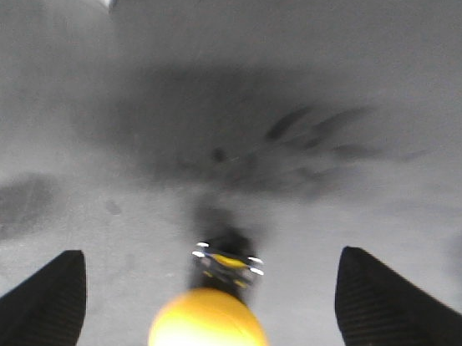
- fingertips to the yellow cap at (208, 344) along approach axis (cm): 0.8
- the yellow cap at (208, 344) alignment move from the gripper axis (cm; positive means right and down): [-0.1, 3.1]
